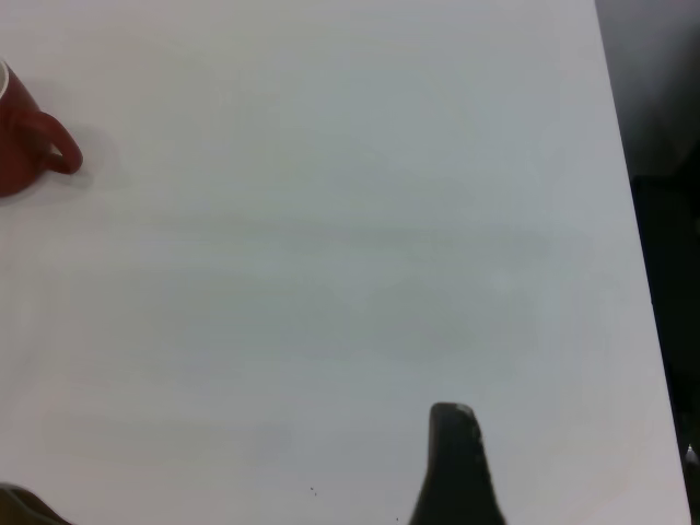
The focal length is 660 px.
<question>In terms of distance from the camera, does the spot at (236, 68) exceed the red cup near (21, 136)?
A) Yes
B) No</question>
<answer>A) Yes</answer>
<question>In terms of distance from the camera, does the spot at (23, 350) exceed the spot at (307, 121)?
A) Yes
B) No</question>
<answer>B) No</answer>
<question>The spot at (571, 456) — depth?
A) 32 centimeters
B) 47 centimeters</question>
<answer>B) 47 centimeters</answer>
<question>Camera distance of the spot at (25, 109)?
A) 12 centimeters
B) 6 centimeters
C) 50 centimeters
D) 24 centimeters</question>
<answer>C) 50 centimeters</answer>
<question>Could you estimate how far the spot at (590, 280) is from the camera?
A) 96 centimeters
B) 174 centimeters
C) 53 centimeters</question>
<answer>C) 53 centimeters</answer>
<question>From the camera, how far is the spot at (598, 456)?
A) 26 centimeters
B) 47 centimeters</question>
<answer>B) 47 centimeters</answer>
